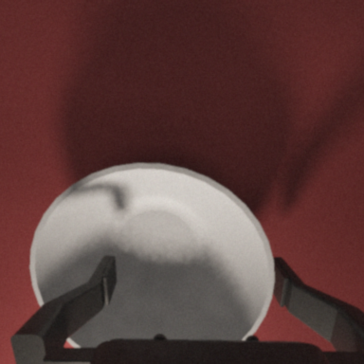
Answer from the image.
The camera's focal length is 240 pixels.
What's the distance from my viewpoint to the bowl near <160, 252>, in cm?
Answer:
17.8 cm
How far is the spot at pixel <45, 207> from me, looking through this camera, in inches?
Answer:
6.8 in
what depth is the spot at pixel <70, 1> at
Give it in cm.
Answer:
13.9 cm
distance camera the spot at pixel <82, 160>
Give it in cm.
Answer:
16.4 cm
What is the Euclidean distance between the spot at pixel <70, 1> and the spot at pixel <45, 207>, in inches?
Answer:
5.4 in
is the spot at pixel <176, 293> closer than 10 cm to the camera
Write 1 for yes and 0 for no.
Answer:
0
